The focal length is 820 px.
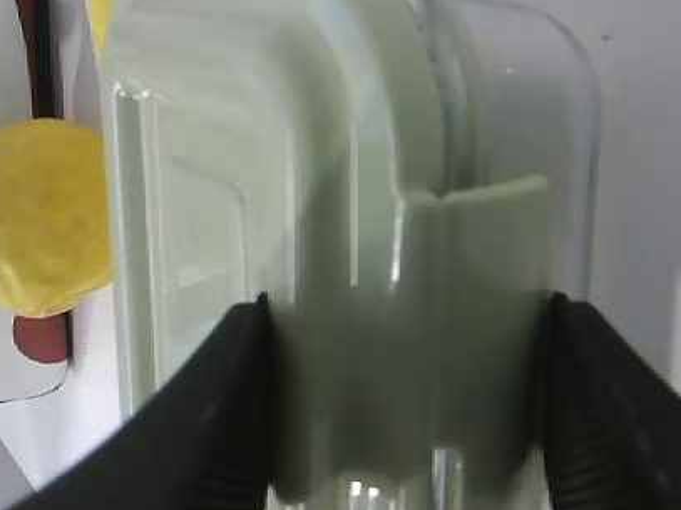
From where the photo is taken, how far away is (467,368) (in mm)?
97

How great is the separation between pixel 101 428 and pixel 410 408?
1.159 feet

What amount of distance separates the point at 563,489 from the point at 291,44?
6.5 centimetres

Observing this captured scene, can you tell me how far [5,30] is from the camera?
1.206 ft

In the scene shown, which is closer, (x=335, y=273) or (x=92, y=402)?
(x=335, y=273)

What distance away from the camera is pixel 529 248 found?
9.7 centimetres

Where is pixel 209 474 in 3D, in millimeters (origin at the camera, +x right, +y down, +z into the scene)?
(-12, 21, 83)

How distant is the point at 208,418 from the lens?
8.8cm

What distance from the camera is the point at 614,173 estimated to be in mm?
143

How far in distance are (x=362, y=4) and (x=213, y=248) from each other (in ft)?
0.150

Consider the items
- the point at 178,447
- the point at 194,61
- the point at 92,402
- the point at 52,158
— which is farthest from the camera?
the point at 92,402

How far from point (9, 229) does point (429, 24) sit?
9.38 inches

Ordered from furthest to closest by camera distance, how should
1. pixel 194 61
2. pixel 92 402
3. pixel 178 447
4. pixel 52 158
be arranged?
pixel 92 402, pixel 52 158, pixel 194 61, pixel 178 447

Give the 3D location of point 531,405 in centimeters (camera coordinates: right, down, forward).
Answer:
(2.5, 2.0, 10.7)

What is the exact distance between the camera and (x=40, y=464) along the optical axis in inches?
20.95

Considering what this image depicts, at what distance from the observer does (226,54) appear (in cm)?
11.1

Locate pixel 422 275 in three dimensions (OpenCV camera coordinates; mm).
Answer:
(9, 2, 91)

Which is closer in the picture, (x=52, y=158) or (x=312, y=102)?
(x=312, y=102)

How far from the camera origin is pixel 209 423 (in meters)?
0.087

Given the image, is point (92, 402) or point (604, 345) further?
point (92, 402)

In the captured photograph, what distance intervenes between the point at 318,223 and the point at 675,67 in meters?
0.070

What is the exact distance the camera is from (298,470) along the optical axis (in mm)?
108
